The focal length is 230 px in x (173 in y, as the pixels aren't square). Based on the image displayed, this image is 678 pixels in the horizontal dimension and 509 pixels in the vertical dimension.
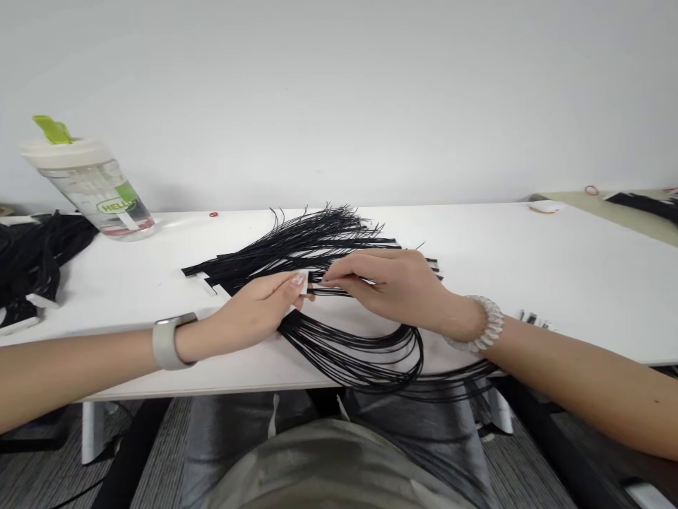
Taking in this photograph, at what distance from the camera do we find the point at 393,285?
0.580 ft

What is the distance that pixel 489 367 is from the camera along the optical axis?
22.7 centimetres

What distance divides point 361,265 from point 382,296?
0.132 feet

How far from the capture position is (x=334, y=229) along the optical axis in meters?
0.396

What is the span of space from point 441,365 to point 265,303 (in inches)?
6.93

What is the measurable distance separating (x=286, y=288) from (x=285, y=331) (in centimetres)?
5.1

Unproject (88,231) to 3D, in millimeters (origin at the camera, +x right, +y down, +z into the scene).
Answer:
(-426, -51, 334)

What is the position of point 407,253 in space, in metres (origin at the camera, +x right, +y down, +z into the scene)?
(0.051, -0.002, 0.189)

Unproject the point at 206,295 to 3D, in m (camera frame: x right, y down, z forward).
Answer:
(-0.156, 0.064, 0.255)

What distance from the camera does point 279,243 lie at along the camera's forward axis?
13.50 inches

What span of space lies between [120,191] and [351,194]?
119.5cm

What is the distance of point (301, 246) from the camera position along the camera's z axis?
1.135 ft

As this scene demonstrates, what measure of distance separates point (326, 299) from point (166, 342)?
166 mm

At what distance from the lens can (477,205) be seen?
0.535 meters

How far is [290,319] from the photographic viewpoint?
207 millimetres

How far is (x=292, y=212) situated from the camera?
478mm

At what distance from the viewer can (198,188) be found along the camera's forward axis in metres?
1.153
